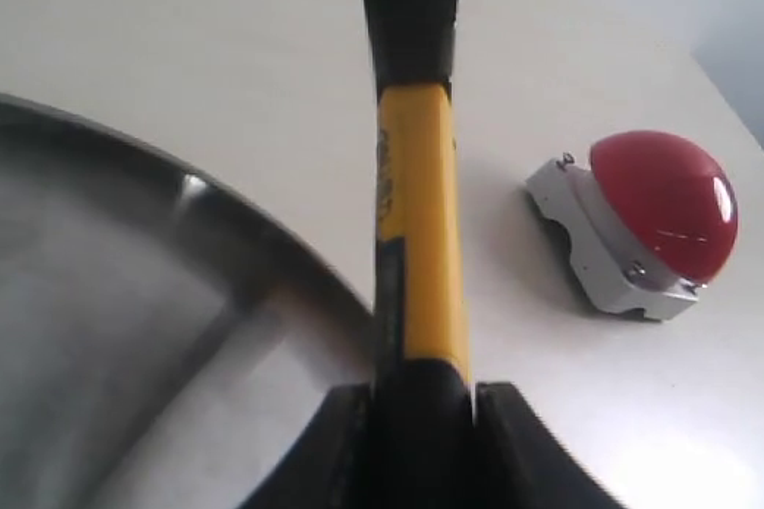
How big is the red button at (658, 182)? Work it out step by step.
True size ≈ 8.1 cm
Edges: (611, 135), (729, 253)
Size in the image = √((729 - 611)² + (253 - 135)²) = 167 px
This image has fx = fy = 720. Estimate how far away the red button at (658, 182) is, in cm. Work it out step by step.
Depth = focal length × true size / size in the image = 720 × 8.1 / 167 = 34.9 cm
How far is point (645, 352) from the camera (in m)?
0.367
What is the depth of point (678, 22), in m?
0.799
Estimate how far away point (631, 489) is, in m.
0.292
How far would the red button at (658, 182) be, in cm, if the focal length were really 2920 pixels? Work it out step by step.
Depth = focal length × true size / size in the image = 2920 × 8.1 / 167 = 141.6 cm
